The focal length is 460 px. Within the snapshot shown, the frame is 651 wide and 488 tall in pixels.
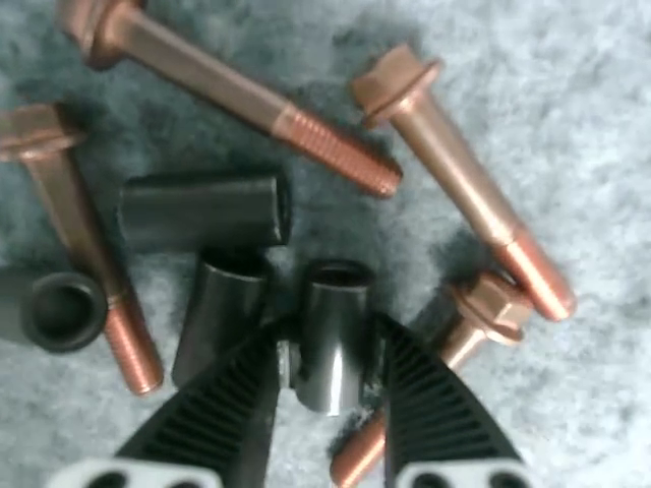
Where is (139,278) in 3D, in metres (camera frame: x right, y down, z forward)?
(-0.047, 0.008, 0.111)

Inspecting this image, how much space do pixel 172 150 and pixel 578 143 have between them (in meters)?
0.08

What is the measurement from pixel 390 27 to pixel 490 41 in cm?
1.9

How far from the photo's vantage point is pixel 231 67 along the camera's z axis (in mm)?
89

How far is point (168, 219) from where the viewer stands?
0.09 m

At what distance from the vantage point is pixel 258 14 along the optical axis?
8.6 centimetres

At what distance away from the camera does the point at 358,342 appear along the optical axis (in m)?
0.10

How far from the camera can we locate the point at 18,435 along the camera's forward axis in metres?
0.13

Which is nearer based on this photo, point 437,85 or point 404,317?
point 437,85

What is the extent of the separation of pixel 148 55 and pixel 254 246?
0.04 metres

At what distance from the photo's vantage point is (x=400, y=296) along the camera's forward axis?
0.11 metres

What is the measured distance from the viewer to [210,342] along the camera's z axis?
0.338 feet

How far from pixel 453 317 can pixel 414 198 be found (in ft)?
0.10

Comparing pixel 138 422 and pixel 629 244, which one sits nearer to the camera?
pixel 629 244

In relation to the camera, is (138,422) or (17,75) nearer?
(17,75)

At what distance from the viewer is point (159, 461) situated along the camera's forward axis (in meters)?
0.08

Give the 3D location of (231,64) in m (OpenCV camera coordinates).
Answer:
(-0.020, -0.035, 0.089)

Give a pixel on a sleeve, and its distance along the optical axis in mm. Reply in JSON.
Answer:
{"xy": [334, 305], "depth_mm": 97}
